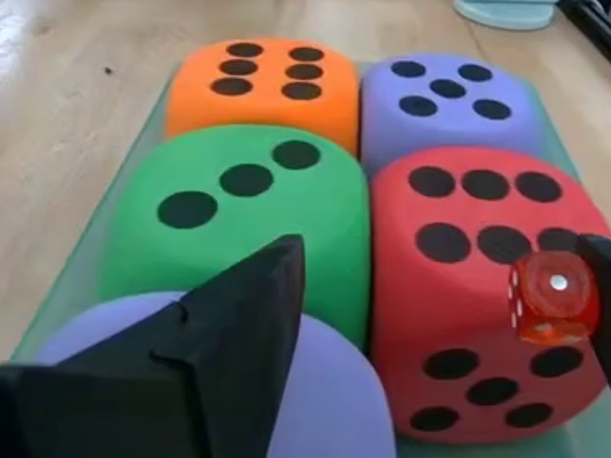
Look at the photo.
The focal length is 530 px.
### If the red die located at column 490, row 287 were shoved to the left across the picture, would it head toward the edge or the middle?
The middle

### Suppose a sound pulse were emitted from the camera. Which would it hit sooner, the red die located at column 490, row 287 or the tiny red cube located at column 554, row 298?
The tiny red cube

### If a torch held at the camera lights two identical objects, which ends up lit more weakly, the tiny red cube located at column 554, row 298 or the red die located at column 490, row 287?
The red die

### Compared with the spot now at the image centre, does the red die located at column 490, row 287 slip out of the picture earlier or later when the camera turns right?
Later

